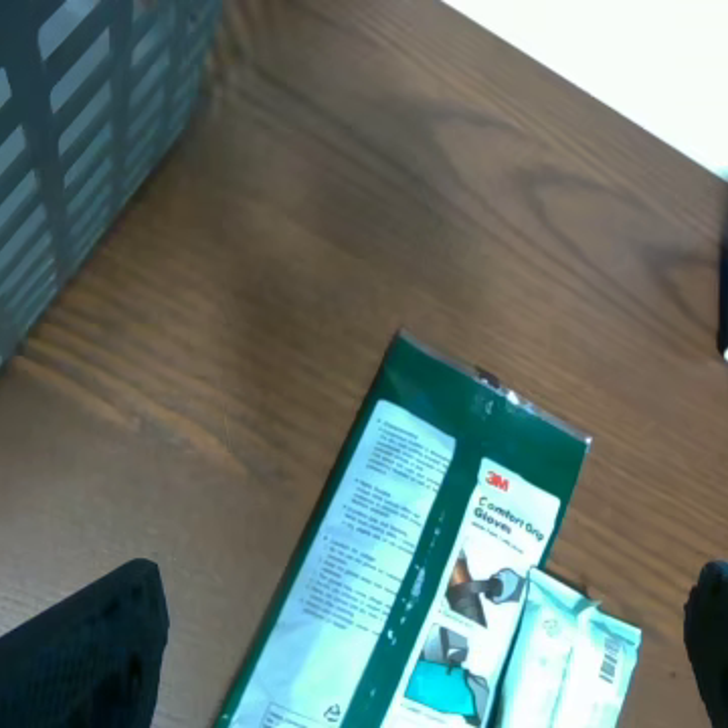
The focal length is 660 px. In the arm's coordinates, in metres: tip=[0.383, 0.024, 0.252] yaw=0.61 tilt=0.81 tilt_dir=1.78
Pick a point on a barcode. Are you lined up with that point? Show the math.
Barcode: at (611, 644)
Going straight down, the gripper lands at: (220, 561)
Offset right in the image ≈ 0.219 m
Offset up in the image ≈ -0.046 m
Image right, in the arm's axes = (cos(yaw), sin(yaw)) = (cos(0.61), sin(0.61)) = (0.820, 0.573)
Image up, in the arm's axes = (-sin(yaw), cos(yaw)) = (-0.573, 0.820)
Move = offset right × image right + offset up × image up = 0.219 × (0.820, 0.573) + (-0.046) × (-0.573, 0.820) = (0.206, 0.088) m
New position = tip + move = (0.383, 0.024) + (0.206, 0.088) = (0.589, 0.112) m
Length of the move = √(0.206² + 0.088²) = 0.224 m
Lined up (within 0.02 m)? 0.224 ≥ 0.02, so no
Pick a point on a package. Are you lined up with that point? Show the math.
Package: at (391, 617)
Going straight down, the gripper lands at: (220, 561)
Offset right in the image ≈ 0.086 m
Offset up in the image ≈ -0.027 m
Image right, in the arm's axes = (cos(yaw), sin(yaw)) = (cos(0.61), sin(0.61)) = (0.820, 0.573)
Image up, in the arm's axes = (-sin(yaw), cos(yaw)) = (-0.573, 0.820)
Move = offset right × image right + offset up × image up = 0.086 × (0.820, 0.573) + (-0.027) × (-0.573, 0.820) = (0.086, 0.027) m
New position = tip + move = (0.383, 0.024) + (0.086, 0.027) = (0.469, 0.051) m
Length of the move = √(0.086² + 0.027²) = 0.090 m
Lined up (within 0.02 m)? 0.090 ≥ 0.02, so no
